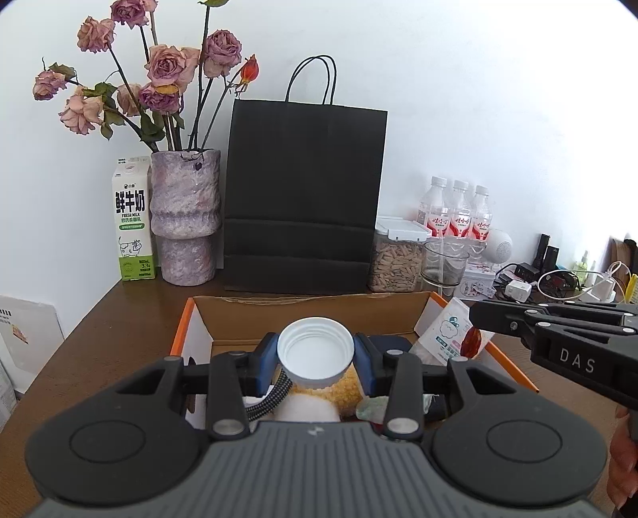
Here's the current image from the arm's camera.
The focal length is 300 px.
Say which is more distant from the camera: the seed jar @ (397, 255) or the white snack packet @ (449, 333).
The seed jar

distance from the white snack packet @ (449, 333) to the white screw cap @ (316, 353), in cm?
21.0 cm

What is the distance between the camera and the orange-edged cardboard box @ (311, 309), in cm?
37.4 cm

